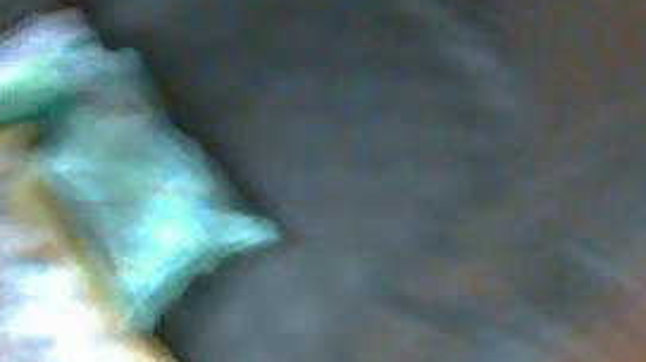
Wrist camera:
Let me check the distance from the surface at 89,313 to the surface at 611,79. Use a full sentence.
The surface at 89,313 and the surface at 611,79 are 344 mm apart.
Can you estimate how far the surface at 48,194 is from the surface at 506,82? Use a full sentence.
Measured in 3D, the distance from the surface at 506,82 to the surface at 48,194 is 281 mm.
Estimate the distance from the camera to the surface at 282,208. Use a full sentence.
Relative to the camera, the surface at 282,208 sits at a depth of 473 mm.
